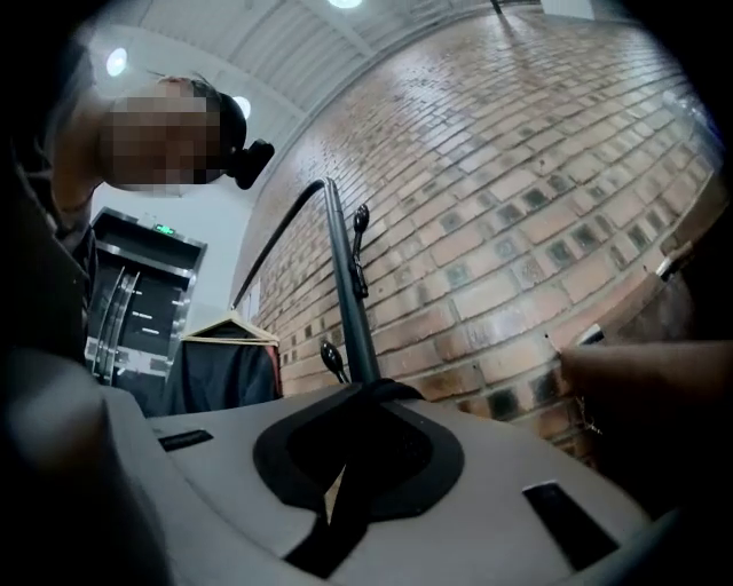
Let me know the depth of point (x=213, y=299). Round it.

199 cm

Let me know the depth of point (x=273, y=390). Round it.

59 cm

Let me know the depth of point (x=458, y=393). Round it.

27 cm

Let me know the depth of point (x=278, y=174). Round it.

227 cm

Let me know the depth of point (x=215, y=278). Round it.

212 cm

Let me know the depth of point (x=399, y=191). Round it.

49 cm

